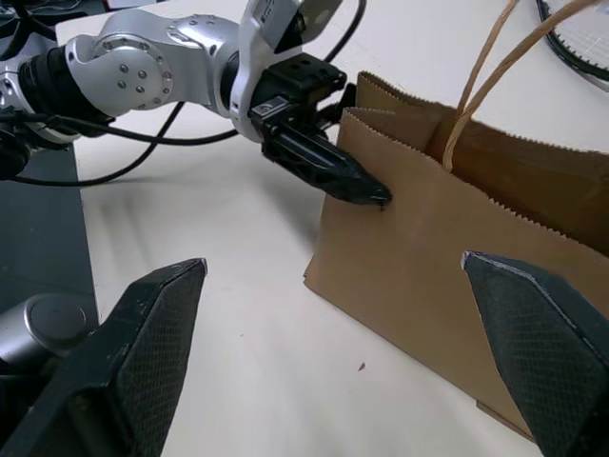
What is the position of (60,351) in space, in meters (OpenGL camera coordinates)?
(-0.239, -0.124, -0.371)

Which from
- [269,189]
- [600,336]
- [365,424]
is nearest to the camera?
[600,336]

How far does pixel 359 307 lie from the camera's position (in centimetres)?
27.1

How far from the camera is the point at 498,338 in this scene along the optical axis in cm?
8.7

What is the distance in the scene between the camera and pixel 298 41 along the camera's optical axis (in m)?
0.221

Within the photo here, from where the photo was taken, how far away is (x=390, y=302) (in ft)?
0.809

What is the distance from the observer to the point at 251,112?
220 millimetres

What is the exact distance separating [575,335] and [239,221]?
0.949 ft

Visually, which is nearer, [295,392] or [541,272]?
[541,272]

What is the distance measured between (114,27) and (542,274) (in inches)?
10.98

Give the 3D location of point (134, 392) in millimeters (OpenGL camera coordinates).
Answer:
(-27, -27, -61)

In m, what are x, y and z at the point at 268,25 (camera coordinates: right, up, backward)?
(-0.017, 0.113, -0.207)

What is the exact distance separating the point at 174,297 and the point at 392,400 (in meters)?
0.219

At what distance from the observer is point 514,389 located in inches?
3.15

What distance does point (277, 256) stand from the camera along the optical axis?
31.6 cm

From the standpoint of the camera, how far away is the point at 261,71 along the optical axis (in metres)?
0.223

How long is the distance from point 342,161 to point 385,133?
3.2 cm

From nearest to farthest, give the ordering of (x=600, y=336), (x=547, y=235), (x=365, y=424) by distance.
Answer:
(x=600, y=336) < (x=547, y=235) < (x=365, y=424)

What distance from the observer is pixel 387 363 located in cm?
26.6

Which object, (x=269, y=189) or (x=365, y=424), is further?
(x=269, y=189)

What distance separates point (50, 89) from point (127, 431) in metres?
0.277

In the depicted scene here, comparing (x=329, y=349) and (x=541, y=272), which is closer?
(x=541, y=272)
